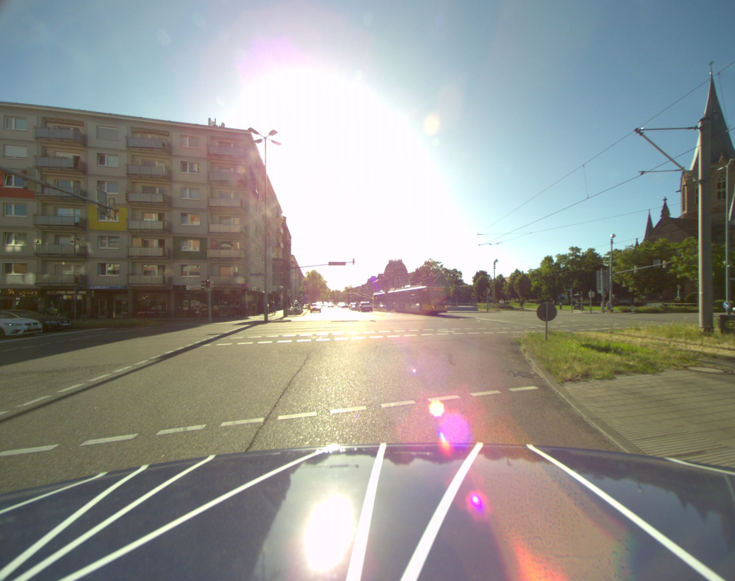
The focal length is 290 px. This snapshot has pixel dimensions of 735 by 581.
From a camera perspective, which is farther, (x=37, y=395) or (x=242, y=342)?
(x=242, y=342)

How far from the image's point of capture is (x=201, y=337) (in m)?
14.0

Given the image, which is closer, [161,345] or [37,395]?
[37,395]

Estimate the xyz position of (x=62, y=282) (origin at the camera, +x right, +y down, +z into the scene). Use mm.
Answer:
(-29294, -662, 29461)

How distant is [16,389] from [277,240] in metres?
49.7

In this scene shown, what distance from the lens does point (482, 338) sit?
10.6 m

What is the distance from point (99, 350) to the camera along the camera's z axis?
431 inches

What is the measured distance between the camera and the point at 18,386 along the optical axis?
656 cm

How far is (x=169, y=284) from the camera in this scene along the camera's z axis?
3144 cm

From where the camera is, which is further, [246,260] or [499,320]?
[246,260]

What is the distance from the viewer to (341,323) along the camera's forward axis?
1958 centimetres

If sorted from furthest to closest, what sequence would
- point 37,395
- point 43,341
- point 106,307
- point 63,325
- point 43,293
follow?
1. point 106,307
2. point 43,293
3. point 63,325
4. point 43,341
5. point 37,395

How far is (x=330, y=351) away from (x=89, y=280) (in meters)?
34.4

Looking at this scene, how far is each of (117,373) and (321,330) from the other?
8960mm

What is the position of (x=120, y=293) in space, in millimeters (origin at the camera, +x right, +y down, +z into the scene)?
(-27179, 374, 33369)

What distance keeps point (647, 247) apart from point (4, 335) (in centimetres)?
8900

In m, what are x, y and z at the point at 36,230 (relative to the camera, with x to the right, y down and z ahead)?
(-32.14, -5.77, 30.14)

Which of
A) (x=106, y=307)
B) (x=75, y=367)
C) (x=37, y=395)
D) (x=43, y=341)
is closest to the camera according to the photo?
(x=37, y=395)

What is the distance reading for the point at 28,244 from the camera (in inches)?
1193

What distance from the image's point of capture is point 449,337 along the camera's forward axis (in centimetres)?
1107

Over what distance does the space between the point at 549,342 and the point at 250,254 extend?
31.6 m

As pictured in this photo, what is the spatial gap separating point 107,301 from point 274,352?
114 ft

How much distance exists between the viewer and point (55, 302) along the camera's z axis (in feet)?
102
